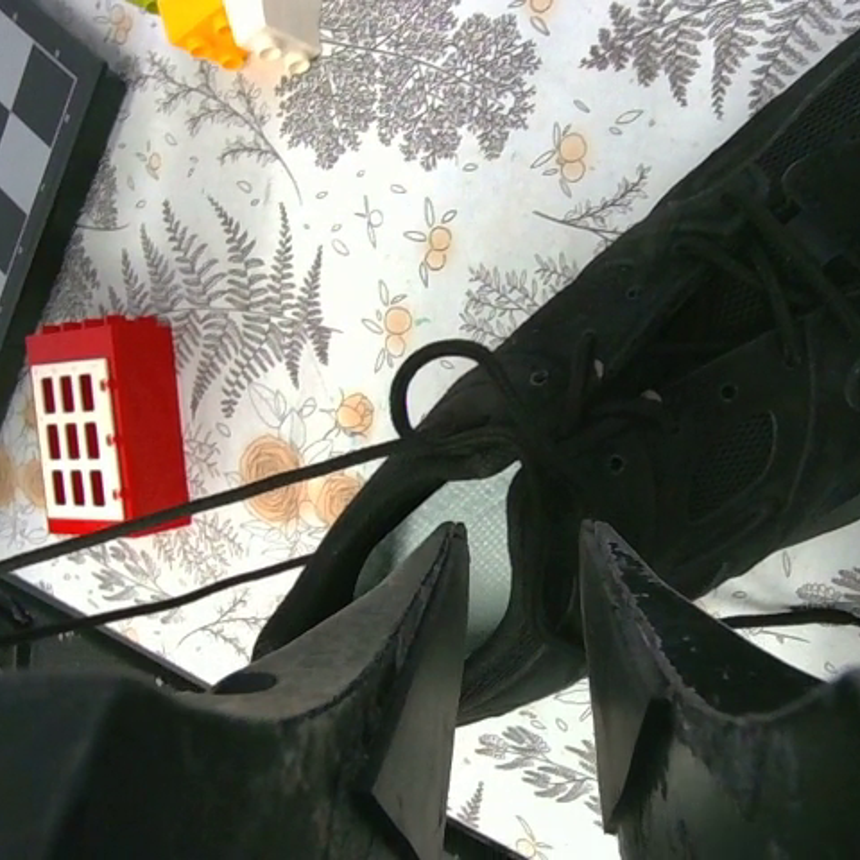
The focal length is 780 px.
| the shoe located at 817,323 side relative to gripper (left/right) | Right |
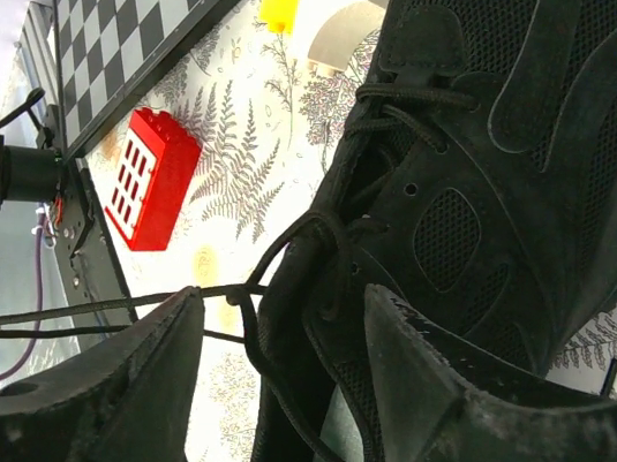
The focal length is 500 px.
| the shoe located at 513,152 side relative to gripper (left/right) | Right |
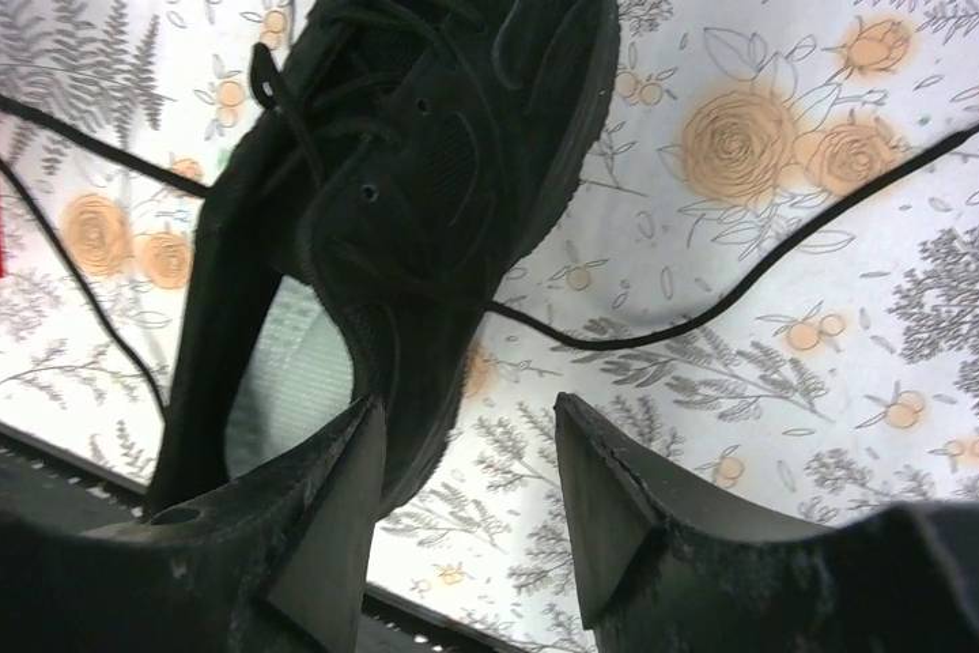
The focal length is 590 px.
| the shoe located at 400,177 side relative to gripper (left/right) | Left |
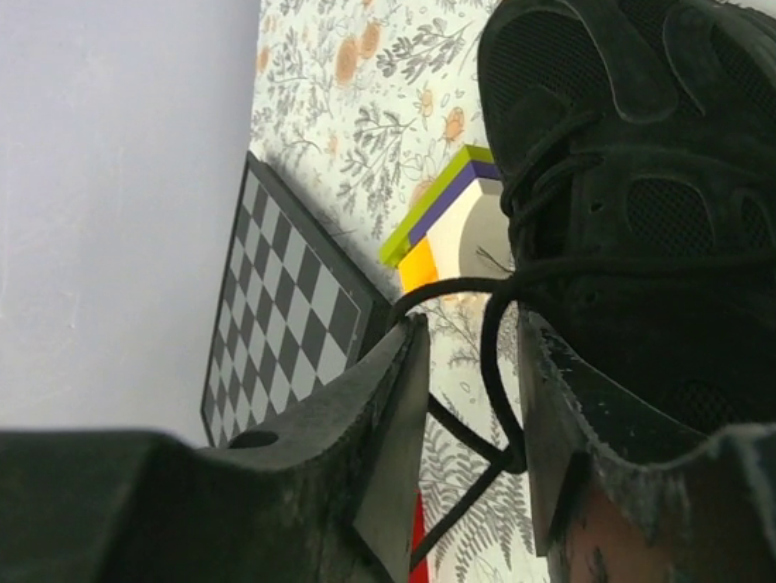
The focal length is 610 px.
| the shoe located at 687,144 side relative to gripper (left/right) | Right |
